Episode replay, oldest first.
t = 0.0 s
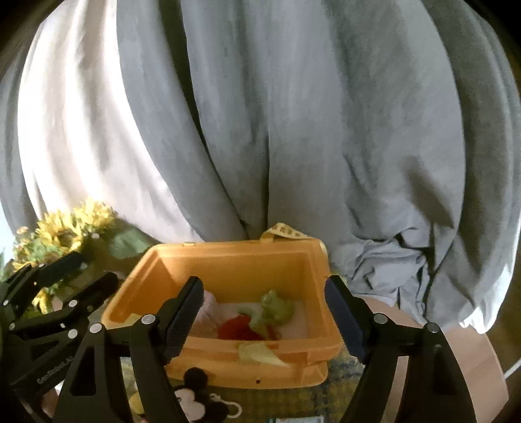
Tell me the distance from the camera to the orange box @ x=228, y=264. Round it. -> approx. 32 cm
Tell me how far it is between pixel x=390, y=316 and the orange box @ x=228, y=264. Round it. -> approx. 33 cm
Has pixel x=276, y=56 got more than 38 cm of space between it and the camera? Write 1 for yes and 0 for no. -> 0
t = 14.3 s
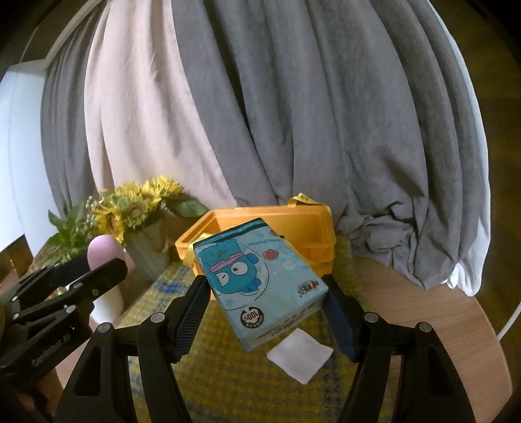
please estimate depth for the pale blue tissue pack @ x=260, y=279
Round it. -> approx. 10 cm
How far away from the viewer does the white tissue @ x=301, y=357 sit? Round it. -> approx. 25 cm
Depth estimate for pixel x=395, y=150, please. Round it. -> approx. 32 cm
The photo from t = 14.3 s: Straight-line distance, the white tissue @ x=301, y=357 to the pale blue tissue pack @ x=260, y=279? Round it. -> approx. 24 cm
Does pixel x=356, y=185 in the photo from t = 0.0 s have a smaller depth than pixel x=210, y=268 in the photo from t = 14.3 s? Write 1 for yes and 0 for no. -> 0
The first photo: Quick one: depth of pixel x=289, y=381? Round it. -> approx. 21 cm
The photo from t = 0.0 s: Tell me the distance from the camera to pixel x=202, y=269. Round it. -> approx. 33 cm
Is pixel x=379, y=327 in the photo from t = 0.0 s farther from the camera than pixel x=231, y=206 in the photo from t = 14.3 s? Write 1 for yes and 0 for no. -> 0
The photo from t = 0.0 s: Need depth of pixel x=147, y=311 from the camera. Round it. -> approx. 26 cm
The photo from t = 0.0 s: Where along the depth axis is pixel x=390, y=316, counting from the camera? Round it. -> approx. 30 cm
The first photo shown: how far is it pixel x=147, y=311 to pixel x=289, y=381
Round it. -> approx. 24 cm
